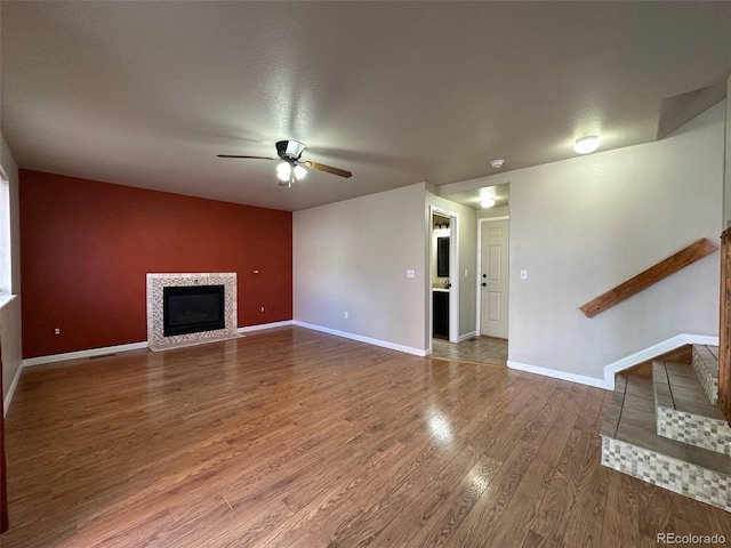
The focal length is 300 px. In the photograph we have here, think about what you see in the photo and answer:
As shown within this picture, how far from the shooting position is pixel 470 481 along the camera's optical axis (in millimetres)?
1848

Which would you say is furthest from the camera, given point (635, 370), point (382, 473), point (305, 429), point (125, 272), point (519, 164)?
point (125, 272)

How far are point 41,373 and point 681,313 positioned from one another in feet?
22.8

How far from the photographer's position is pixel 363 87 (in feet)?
6.74

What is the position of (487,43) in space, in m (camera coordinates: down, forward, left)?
(-1.25, 1.65, -0.66)

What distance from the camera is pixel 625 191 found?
121 inches

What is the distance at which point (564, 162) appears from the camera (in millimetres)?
3416

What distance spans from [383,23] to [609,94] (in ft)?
5.67

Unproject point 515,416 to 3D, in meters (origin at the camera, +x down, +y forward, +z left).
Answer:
(1.24, 2.64, -1.31)

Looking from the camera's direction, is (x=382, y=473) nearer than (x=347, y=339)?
Yes

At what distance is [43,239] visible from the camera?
4.02m

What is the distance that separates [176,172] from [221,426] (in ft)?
10.7

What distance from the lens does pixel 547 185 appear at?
3561 millimetres

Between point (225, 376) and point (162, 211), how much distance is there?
3115 millimetres

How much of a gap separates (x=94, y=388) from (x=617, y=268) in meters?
5.66

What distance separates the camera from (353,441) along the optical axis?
2.28 m

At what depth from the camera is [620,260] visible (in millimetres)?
3121

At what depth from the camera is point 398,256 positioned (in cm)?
477

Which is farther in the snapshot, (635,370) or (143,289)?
(143,289)

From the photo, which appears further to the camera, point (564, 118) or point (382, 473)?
point (564, 118)

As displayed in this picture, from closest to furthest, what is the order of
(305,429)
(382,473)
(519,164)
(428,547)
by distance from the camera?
(428,547)
(382,473)
(305,429)
(519,164)

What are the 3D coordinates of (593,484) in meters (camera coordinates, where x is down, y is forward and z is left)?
(1.27, 1.82, -1.37)

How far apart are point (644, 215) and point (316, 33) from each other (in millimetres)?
3373
